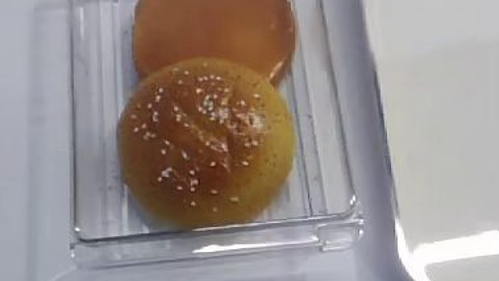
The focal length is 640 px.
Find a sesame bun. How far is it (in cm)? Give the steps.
Pixel: (204, 125)
Edges: (120, 151), (294, 132)
Size in pixels = sqrt((294 - 120)^2 + (151 - 132)^2) = 175 px
Real size ≈ 8.9 cm
Depth = focal length * real size / size in pixels = 640 * 8.9 / 175 = 32.5 cm
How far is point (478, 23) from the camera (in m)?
0.38
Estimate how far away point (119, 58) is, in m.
0.38
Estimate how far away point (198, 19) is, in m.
0.36
